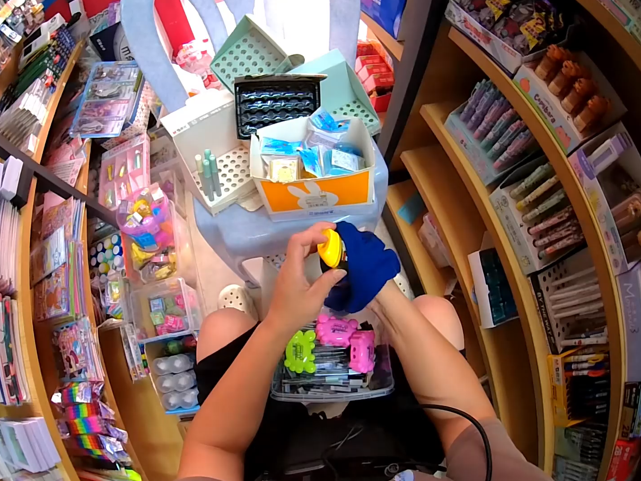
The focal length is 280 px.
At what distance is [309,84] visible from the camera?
1.434 ft

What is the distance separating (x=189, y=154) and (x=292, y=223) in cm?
21.4

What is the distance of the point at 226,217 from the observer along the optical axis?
0.471 meters

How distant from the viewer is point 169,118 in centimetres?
37.5

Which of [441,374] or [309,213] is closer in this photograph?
[441,374]

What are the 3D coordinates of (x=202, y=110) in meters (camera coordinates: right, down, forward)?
(-0.193, -0.220, 0.397)

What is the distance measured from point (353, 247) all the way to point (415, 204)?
1.987 feet

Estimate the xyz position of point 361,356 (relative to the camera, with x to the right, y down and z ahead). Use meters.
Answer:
(0.068, 0.186, 0.415)

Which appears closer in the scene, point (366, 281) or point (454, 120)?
point (366, 281)

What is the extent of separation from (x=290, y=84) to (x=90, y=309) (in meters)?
0.678

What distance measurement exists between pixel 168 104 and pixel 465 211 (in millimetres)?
731

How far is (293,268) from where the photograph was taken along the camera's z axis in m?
0.311

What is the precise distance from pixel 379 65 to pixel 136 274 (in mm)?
990

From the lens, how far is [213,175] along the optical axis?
40.1cm

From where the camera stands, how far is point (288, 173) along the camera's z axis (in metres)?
0.404

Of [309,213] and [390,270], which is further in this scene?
[309,213]

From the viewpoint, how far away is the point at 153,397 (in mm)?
689

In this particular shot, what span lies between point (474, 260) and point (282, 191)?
450 millimetres

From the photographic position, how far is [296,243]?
308 millimetres

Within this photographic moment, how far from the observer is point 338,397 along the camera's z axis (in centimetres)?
36.7

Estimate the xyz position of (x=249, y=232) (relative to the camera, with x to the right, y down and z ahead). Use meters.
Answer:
(-0.121, -0.013, 0.466)
